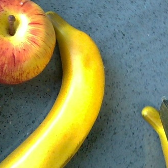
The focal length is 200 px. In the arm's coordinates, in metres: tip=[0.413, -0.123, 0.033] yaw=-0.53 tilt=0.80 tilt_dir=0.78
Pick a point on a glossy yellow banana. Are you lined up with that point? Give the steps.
Glossy yellow banana: pixel (83, 85)
Going straight down, the gripper lands at: (36, 108)
Gap right in the picture ~ 0.032 m
Gap up in the picture ~ 0.020 m
Picture right, in the arm's axes = (cos(yaw), sin(yaw)) = (cos(-0.53), sin(-0.53)) = (0.863, -0.506)
Picture up, in the arm's axes = (-sin(yaw), cos(yaw)) = (0.506, 0.863)
Move = gap right * picture right + gap up * picture up = 0.032 * (0.863, -0.506) + 0.020 * (0.506, 0.863) = (0.038, 0.001) m
New position = tip + move = (0.413, -0.123) + (0.038, 0.001) = (0.451, -0.122) m
Distance to move = sqrt(0.038**2 + 0.001**2) = 0.038 m
Lined up (within 0.02 m)? 0.038 >= 0.02, so no
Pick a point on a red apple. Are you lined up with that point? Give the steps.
Red apple: pixel (9, 39)
Going straight down, the gripper lands at: (36, 108)
Gap right in the picture ~ -0.032 m
Gap up in the picture ~ 0.047 m
Picture right, in the arm's axes = (cos(yaw), sin(yaw)) = (cos(-0.53), sin(-0.53)) = (0.863, -0.506)
Picture up, in the arm's axes = (-sin(yaw), cos(yaw)) = (0.506, 0.863)
Move = gap right * picture right + gap up * picture up = -0.032 * (0.863, -0.506) + 0.047 * (0.506, 0.863) = (-0.004, 0.057) m
New position = tip + move = (0.413, -0.123) + (-0.004, 0.057) = (0.409, -0.066) m
Distance to move = sqrt((-0.004)**2 + 0.057**2) = 0.057 m
Lined up (within 0.02 m)? 0.057 >= 0.02, so no
